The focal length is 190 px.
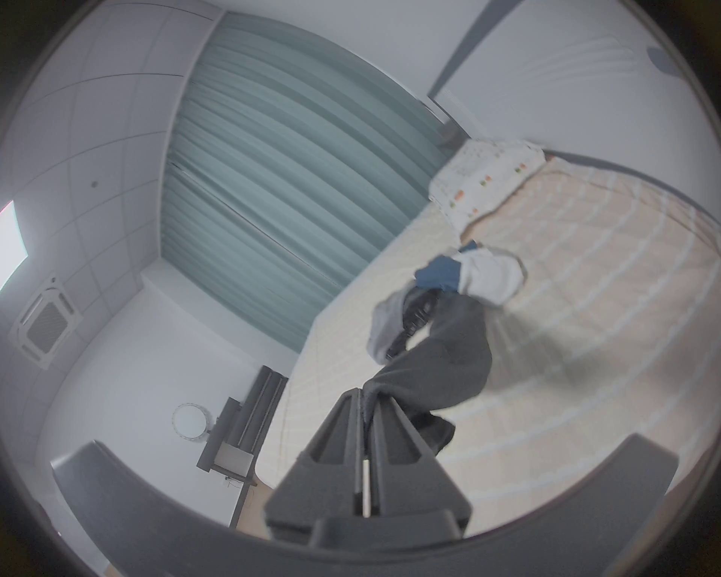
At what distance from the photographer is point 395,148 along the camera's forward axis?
122.9 centimetres

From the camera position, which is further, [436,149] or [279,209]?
[279,209]

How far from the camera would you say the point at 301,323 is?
2565 mm

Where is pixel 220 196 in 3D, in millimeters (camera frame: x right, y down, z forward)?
(-1414, -940, 1593)

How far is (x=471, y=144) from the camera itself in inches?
30.74

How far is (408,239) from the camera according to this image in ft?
3.591

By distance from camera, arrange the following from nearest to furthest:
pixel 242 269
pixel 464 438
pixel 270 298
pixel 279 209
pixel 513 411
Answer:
1. pixel 513 411
2. pixel 464 438
3. pixel 279 209
4. pixel 242 269
5. pixel 270 298

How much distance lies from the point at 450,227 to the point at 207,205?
2309 mm

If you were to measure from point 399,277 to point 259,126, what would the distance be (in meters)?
1.648

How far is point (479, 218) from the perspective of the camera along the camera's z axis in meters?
0.583

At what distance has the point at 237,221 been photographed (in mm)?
1748

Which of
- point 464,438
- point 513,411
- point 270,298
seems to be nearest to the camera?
point 513,411

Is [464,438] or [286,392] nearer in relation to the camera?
[464,438]

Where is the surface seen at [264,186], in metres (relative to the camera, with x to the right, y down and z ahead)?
(-0.854, -0.919, 1.507)

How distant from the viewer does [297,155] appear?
1.329m

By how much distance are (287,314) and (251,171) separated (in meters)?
1.746

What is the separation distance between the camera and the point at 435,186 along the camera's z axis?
0.940 m

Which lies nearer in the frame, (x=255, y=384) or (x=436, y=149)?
(x=436, y=149)

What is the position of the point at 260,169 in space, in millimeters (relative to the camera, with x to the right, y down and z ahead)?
(-860, -1038, 1416)

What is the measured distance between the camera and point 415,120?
1.090 meters

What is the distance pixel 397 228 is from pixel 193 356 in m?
3.214

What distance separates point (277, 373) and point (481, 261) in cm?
301.3

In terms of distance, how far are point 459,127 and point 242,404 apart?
355.0 centimetres
